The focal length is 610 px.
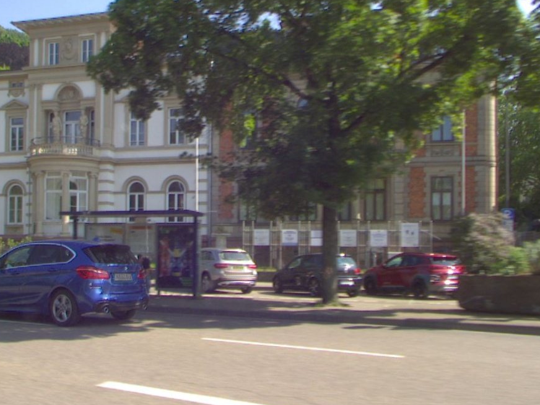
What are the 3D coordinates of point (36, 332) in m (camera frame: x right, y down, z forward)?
(-3.86, 2.05, 9.57)

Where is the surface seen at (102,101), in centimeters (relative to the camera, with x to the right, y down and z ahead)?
(-1003, -578, 3563)

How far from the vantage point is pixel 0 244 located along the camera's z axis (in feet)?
102

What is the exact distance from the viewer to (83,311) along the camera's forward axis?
10.2 meters

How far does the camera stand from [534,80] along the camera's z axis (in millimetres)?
16318

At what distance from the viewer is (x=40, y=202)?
33.8m

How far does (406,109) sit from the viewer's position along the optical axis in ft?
49.2

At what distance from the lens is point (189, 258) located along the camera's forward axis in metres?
16.9

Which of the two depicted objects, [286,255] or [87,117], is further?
[87,117]

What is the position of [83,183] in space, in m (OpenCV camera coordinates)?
(-11.13, -1.10, 35.29)

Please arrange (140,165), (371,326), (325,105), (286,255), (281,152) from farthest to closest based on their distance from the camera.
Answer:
1. (140,165)
2. (286,255)
3. (325,105)
4. (281,152)
5. (371,326)

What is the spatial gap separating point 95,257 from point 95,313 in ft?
3.04

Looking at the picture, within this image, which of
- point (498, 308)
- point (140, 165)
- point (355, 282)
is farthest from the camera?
point (140, 165)

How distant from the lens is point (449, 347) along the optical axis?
919 centimetres

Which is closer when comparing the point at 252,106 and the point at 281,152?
the point at 281,152

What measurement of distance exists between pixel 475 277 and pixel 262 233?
16232mm

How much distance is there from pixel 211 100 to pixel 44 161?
62.6 feet

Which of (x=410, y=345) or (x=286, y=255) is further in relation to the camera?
(x=286, y=255)

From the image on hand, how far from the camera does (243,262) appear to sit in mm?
21864

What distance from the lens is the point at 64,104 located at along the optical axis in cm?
3643

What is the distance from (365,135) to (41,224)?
23.0 meters

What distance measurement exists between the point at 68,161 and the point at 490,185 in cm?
2270

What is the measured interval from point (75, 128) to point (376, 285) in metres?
22.0
